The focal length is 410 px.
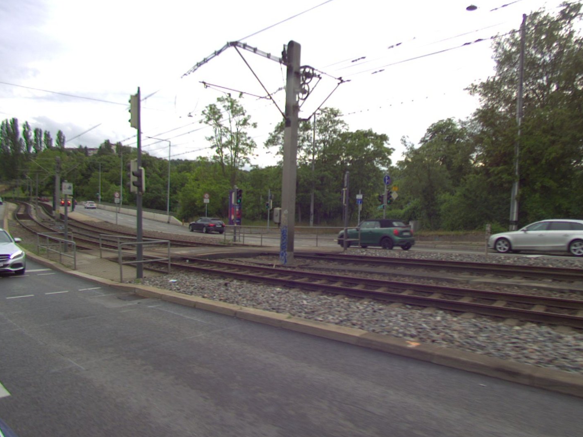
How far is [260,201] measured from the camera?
55.4 metres

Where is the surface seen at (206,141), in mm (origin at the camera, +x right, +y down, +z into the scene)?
(-10098, -9006, 50511)

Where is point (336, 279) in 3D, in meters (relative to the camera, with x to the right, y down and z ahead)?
(1.16, 1.52, 10.40)

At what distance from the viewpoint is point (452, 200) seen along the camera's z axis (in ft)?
103

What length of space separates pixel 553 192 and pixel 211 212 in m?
38.7

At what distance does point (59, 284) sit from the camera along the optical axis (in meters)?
11.9

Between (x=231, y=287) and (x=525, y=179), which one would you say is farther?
(x=525, y=179)

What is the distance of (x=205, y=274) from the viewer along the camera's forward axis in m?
12.1

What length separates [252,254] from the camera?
1692 centimetres

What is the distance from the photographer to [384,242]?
18.0 m

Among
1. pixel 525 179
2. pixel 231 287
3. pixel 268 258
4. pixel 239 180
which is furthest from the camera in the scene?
pixel 239 180

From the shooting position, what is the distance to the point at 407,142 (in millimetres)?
27082

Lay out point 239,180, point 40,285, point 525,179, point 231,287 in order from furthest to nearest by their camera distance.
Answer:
point 239,180
point 525,179
point 40,285
point 231,287

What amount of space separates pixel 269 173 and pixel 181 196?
11.7 m

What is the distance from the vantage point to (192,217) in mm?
53055

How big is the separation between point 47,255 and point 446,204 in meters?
25.7

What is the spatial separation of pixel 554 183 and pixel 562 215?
1771mm

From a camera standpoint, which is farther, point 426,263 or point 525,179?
point 525,179

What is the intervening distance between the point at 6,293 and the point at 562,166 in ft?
74.1

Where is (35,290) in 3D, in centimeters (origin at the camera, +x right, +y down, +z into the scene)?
(-645, 177, 1089)

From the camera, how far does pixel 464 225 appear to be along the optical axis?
25.1m

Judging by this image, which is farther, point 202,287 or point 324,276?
point 324,276

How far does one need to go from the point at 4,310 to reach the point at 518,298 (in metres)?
9.82
